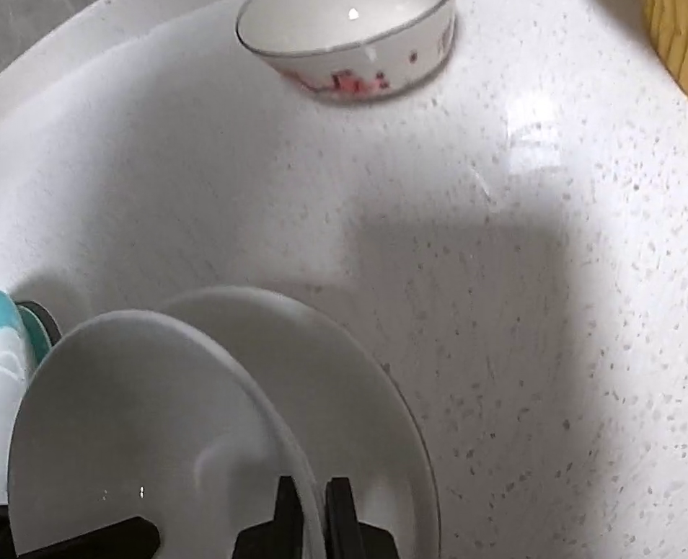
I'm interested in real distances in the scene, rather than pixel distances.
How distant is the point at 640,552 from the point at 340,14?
0.342 meters

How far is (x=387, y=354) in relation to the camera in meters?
0.183

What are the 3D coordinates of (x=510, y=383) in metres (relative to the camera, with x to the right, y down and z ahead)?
(0.066, 0.039, 0.162)

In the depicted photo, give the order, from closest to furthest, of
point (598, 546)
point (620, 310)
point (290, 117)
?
point (598, 546), point (620, 310), point (290, 117)

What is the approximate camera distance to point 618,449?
5.44 inches

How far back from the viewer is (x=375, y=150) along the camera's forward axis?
224 millimetres

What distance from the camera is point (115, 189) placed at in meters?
0.290

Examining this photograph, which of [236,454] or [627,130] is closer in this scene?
[236,454]

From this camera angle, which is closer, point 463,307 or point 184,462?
point 184,462

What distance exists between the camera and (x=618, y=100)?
0.191 metres

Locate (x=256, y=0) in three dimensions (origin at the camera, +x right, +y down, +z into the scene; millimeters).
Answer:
(-45, -166, 215)

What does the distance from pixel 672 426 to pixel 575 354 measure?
0.173 ft

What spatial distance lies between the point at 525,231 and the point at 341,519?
0.146 metres

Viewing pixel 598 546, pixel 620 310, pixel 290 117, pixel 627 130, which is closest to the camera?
pixel 598 546

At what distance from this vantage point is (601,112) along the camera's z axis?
0.192 m

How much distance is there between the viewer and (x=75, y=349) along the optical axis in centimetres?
12.7

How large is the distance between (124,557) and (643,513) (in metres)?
0.203

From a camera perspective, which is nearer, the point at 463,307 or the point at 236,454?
the point at 236,454

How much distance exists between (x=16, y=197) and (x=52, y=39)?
200 millimetres

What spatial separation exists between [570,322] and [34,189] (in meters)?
0.446

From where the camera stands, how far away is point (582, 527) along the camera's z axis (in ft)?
0.431

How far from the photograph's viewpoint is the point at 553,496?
14.0 cm

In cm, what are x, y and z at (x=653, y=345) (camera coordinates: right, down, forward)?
(12.8, 1.9, 14.7)
